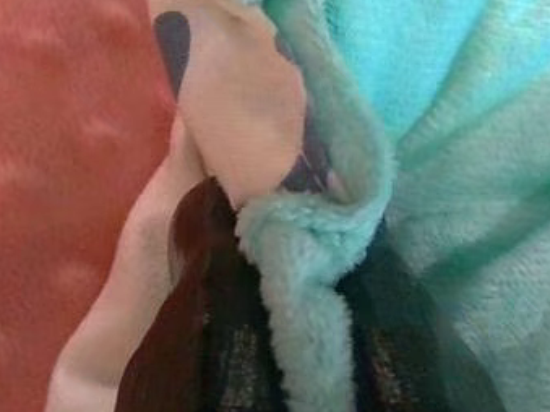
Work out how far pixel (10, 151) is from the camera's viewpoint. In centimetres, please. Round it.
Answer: Close to 13cm.
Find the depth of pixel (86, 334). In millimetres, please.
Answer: I'd estimate 103mm.
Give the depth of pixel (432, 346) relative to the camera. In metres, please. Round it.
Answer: Pixel (432, 346) sits about 0.07m away.
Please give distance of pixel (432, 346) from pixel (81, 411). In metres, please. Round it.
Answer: Roughly 0.06m in a straight line.
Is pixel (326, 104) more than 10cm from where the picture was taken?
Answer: No
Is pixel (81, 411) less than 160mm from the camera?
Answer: Yes
